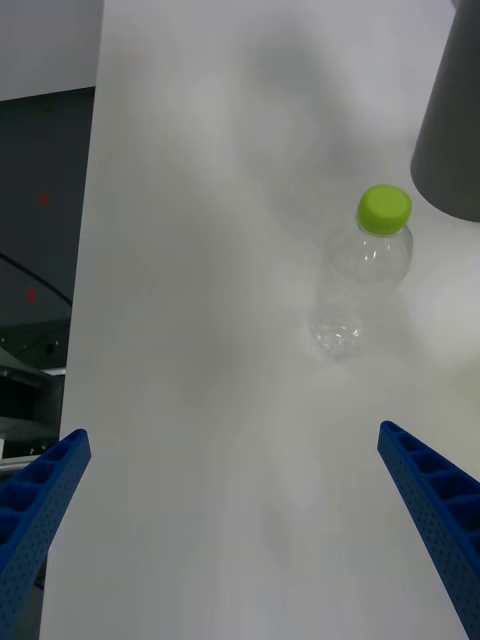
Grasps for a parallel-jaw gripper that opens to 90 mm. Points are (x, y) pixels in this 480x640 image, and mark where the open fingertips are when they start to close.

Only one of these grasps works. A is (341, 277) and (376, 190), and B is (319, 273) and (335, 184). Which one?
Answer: A

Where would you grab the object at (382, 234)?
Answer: [[320, 214], [437, 264]]

